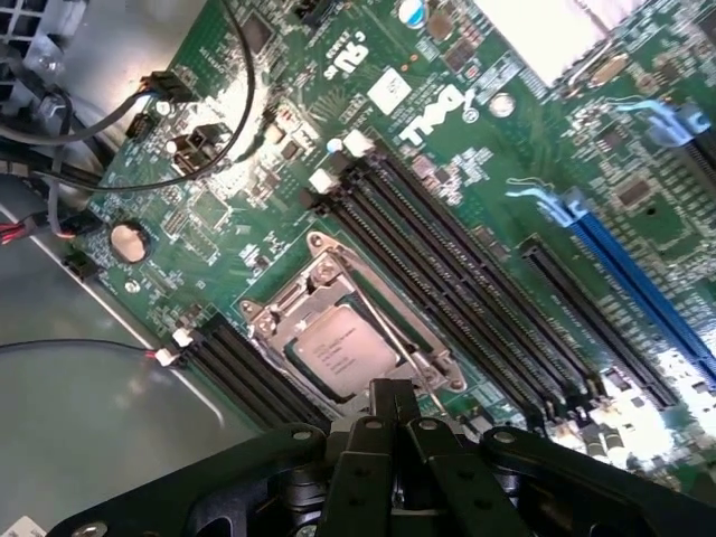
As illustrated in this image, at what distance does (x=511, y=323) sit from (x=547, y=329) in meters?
0.01

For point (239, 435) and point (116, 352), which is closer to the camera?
point (116, 352)

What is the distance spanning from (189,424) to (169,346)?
0.153 feet

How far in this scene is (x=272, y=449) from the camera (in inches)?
3.85

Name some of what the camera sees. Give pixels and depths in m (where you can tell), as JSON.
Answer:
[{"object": "thin wire retention lever", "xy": [398, 345]}, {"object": "green motherboard", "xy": [470, 168], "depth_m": 0.171}]

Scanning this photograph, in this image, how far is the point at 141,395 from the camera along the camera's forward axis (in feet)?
0.76

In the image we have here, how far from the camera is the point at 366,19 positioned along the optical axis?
0.16 meters

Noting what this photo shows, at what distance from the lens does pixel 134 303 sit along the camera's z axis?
0.817 feet

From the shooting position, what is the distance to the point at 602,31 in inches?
5.42

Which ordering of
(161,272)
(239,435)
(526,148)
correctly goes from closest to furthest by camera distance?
(526,148), (161,272), (239,435)

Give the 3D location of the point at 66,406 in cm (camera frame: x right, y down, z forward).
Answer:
(-13.5, 6.2, 20.2)

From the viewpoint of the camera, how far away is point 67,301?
0.765ft

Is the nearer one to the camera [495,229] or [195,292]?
[495,229]

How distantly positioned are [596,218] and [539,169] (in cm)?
2.7

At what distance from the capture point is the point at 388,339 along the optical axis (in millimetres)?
204

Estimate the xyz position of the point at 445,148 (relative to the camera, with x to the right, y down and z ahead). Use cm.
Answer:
(3.4, -4.9, 17.0)

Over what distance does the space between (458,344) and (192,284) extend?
13.9 centimetres

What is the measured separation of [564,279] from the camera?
0.553ft
